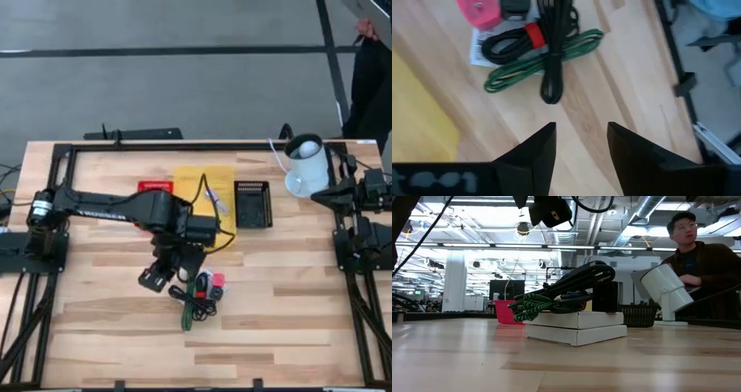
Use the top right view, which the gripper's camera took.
Operator: fingertips to the white printed packet at <479, 45>, forward component along the gripper's axis only? Measure in centimetres.
Robot: 12.1
Operator: How far above or below the gripper's pointing line does the white printed packet at <479, 45> sit in the in-hand camera? Measure in centimetres. Count up as positive.
Robot: 4.5
Operator: Does the white printed packet at <479, 45> appear on the left or right relative to the tool tip?
Robot: left
